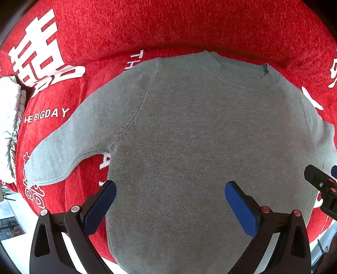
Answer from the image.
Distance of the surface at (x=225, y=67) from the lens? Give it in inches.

Looks like 7.7 inches.

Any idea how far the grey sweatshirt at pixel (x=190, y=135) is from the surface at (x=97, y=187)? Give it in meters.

I'd say 0.169 meters.

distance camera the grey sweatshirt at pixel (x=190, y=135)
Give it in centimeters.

Roughly 17.5 centimeters.

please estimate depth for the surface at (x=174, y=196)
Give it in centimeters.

Around 15.8 centimeters.

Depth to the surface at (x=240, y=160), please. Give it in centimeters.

15.9 centimeters, roughly.

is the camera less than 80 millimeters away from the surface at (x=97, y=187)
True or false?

False.

